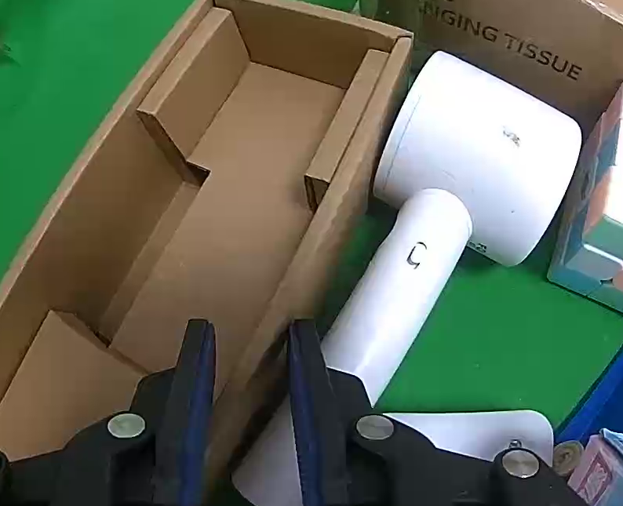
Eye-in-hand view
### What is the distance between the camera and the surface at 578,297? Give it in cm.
It's about 17 cm away.

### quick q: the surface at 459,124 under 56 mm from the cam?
no

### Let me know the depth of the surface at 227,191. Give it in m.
The surface at 227,191 sits about 0.16 m away.

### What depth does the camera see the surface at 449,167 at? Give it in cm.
Roughly 13 cm from the viewpoint.

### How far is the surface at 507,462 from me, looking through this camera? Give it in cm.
About 7 cm.

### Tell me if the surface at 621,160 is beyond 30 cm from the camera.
no

